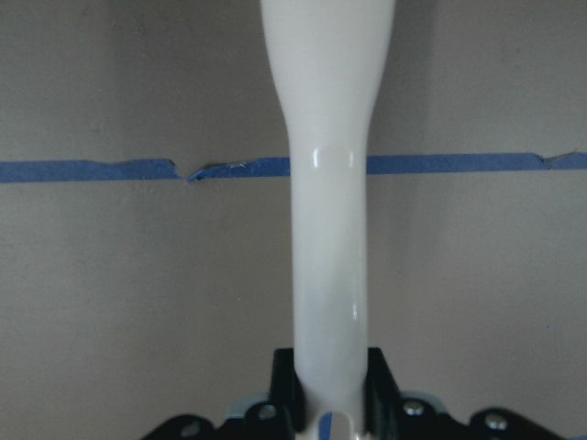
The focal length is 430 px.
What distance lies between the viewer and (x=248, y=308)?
23.8 cm

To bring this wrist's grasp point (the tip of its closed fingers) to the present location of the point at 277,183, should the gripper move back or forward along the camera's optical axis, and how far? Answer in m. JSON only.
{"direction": "forward", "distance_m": 0.049}

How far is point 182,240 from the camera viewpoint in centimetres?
21.5

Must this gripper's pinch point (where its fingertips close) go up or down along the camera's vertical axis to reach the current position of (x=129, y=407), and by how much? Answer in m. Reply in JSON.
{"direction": "down", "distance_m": 0.054}

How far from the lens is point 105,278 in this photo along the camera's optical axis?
0.22 meters

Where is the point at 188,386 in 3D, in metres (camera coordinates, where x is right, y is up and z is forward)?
(-0.064, -0.099, 0.255)

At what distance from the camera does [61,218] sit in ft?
0.66

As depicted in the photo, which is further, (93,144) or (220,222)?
(220,222)

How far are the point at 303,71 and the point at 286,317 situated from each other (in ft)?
0.50

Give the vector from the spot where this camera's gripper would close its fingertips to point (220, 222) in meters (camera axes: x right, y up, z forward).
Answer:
(-0.049, 0.057, 0.053)

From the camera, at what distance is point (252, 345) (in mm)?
250

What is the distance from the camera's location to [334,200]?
0.14m

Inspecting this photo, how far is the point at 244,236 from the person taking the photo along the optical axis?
219 mm

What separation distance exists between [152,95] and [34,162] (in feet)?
0.20

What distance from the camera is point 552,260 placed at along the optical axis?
256 mm

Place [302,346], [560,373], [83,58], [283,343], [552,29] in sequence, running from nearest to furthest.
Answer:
[302,346]
[83,58]
[552,29]
[283,343]
[560,373]

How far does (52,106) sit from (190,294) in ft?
0.36

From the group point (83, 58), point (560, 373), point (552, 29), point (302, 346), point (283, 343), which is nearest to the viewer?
point (302, 346)

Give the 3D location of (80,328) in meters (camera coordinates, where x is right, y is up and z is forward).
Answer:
(-0.115, -0.057, 0.228)

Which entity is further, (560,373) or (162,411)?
(560,373)

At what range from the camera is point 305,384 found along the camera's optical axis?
0.14m

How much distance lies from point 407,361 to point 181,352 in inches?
5.58

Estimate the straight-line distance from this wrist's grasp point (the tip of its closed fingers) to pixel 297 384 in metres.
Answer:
0.02

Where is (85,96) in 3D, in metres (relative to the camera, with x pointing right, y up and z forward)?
(-0.089, 0.053, 0.181)

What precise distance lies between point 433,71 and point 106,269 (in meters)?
0.19

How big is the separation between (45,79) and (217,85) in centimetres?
7.0

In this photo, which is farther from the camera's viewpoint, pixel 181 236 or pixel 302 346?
pixel 181 236
